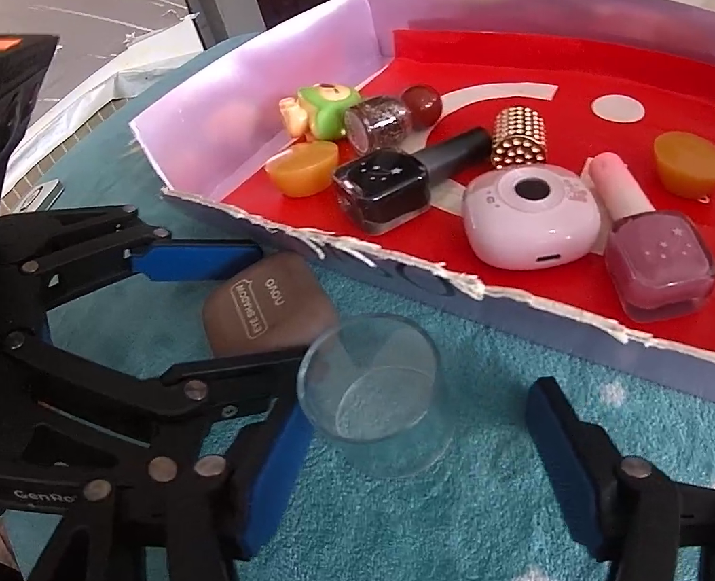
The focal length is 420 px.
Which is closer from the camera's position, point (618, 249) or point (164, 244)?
point (618, 249)

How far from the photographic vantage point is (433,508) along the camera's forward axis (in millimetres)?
103

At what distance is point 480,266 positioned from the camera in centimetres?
14.7

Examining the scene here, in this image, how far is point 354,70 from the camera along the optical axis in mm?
294

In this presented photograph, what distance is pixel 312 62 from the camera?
0.859ft

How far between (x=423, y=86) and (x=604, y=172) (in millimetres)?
112

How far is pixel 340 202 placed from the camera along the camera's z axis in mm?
180

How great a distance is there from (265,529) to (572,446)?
0.066 meters

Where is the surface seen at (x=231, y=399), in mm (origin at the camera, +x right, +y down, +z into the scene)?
(-37, 32, 116)

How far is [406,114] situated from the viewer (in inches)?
7.84

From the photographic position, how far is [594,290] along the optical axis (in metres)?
0.126

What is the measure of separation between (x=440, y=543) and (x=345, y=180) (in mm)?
136

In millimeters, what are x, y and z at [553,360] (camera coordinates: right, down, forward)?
(61, 22, 118)

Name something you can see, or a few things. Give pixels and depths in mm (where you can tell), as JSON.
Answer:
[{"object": "clear plastic cup", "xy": [375, 392]}, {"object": "case", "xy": [266, 314], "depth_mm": 141}, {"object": "pink bottle", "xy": [656, 263], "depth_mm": 104}]

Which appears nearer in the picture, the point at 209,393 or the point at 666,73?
the point at 209,393

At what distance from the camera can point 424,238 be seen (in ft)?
0.536

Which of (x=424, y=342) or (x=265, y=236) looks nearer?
(x=424, y=342)

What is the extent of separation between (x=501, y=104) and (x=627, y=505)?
0.221m
